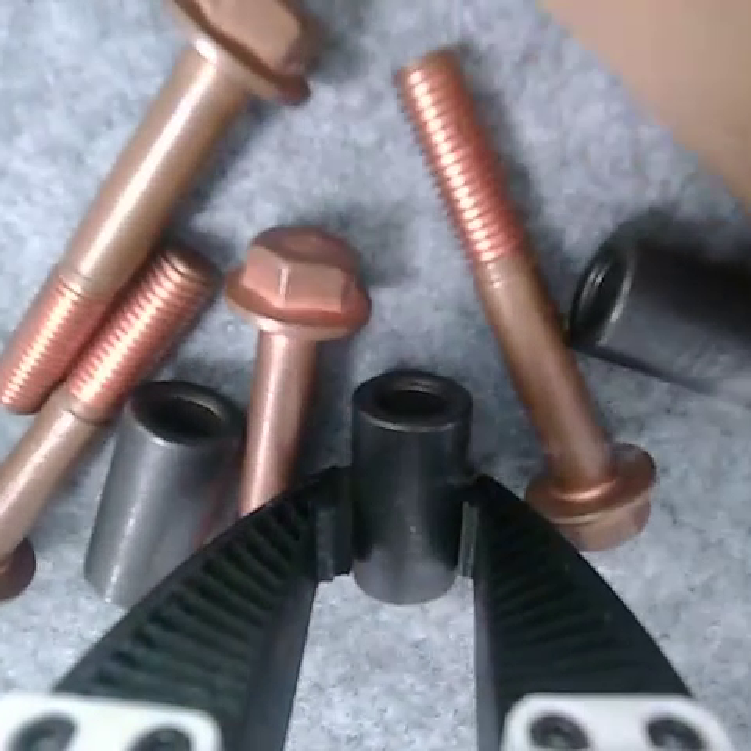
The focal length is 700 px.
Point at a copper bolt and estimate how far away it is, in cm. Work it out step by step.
Location: (593, 488)
Edges: (397, 85), (619, 541)
Span in the image = sqrt((619 - 397)^2 + (541 - 85)^2) = 507 px
True span ≈ 6.8 cm
Depth = focal length * true span / span in the image = 700 * 6.8 / 507 = 9.4 cm
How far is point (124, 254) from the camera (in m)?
0.090
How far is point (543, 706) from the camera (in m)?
0.074
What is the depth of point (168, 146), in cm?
8.3
